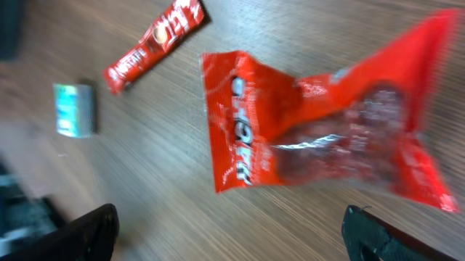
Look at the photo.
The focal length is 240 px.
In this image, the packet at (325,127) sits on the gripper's right.
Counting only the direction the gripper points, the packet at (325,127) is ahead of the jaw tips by 7.8 cm.
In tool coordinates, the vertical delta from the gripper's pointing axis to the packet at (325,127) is 0.5 cm up.
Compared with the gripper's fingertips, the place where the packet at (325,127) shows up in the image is higher.
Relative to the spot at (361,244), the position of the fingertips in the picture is higher.
